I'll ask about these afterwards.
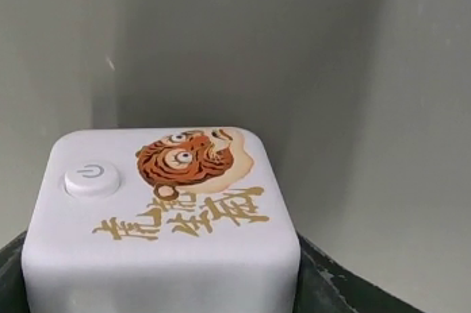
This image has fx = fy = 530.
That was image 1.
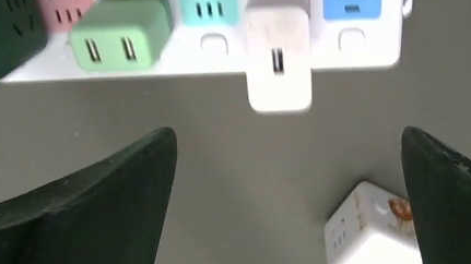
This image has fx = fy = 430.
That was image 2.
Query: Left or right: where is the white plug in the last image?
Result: right
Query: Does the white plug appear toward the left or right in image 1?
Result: left
